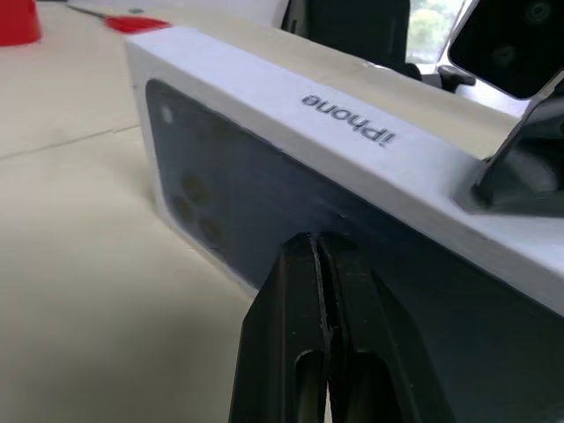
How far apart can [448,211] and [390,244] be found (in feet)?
0.061

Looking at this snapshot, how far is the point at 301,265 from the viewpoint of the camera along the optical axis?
0.078 metres

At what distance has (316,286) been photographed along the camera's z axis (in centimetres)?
7.0

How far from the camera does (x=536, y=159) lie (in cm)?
7.2

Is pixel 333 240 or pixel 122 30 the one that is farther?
pixel 122 30

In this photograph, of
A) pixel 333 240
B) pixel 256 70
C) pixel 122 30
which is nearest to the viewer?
pixel 333 240

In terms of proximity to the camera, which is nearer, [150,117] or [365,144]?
[365,144]

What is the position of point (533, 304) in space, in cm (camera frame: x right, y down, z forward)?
(5.4, 2.0, 7.4)

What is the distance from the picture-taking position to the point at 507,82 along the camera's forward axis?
137mm

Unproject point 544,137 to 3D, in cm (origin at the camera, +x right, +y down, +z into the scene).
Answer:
(5.5, -1.6, 7.1)

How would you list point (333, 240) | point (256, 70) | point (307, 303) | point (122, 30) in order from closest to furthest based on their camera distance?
point (307, 303) < point (333, 240) < point (256, 70) < point (122, 30)

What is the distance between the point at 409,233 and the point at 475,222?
0.015 meters

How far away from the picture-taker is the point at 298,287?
6.8cm

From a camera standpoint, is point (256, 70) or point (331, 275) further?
point (256, 70)

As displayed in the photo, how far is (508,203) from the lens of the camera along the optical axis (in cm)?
7.7

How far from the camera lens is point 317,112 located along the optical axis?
0.105 metres

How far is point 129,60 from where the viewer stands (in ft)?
0.446

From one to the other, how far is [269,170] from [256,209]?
0.77 inches

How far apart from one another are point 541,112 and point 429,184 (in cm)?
2.7

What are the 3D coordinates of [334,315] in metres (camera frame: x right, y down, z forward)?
(0.010, 0.019, 0.065)

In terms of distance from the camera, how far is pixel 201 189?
0.481ft

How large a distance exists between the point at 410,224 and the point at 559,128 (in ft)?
0.117
